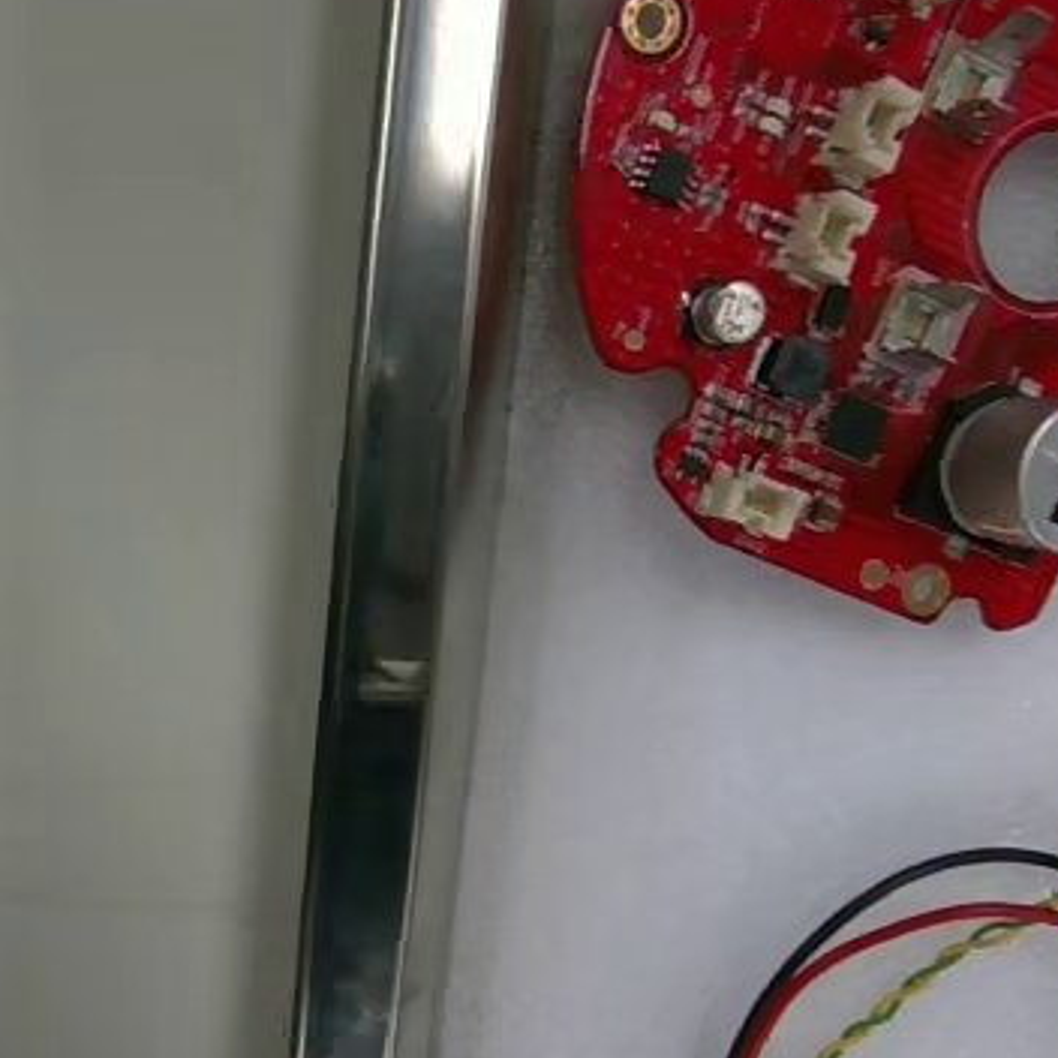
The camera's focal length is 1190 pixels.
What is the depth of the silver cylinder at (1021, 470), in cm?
12.1
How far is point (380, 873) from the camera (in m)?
0.14
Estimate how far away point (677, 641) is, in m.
0.15
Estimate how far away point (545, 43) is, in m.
0.13
